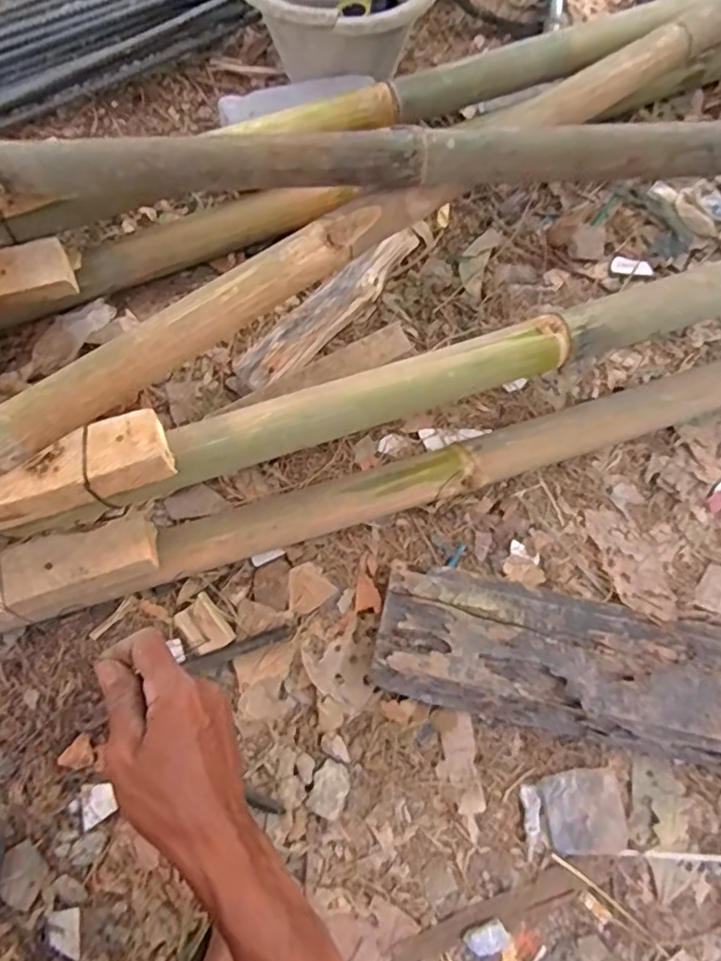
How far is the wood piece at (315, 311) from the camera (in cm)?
75.3
